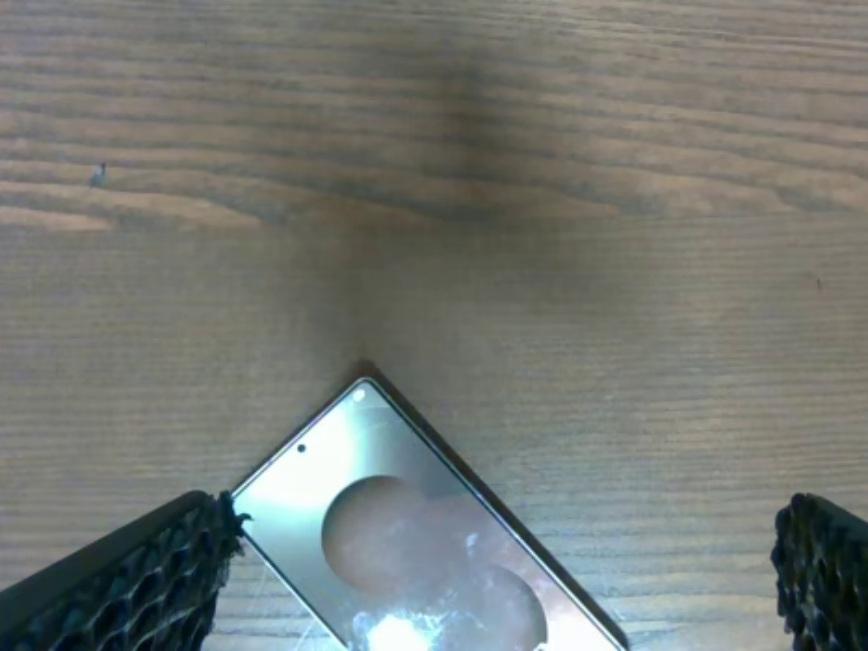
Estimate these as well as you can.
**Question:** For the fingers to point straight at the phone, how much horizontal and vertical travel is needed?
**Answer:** left by 1.9in, down by 4.4in

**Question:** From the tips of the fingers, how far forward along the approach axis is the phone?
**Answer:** 4.3in

